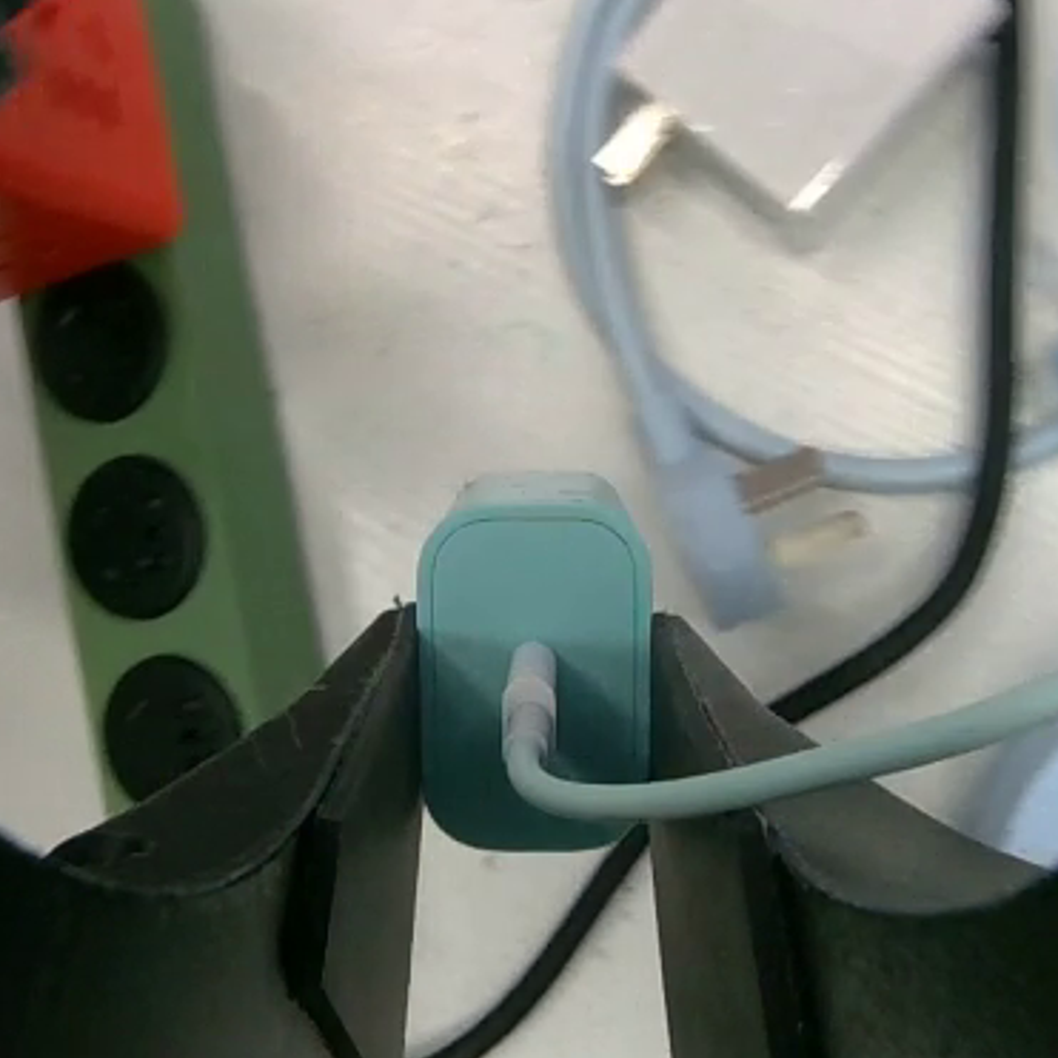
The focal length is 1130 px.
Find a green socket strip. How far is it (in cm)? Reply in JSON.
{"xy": [192, 614], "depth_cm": 24.3}
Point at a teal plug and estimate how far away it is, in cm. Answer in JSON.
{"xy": [534, 557], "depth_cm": 13.3}
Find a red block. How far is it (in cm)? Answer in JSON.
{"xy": [58, 186], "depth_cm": 20.5}
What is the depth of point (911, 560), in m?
0.241
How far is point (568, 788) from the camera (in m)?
0.106
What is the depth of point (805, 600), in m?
0.245
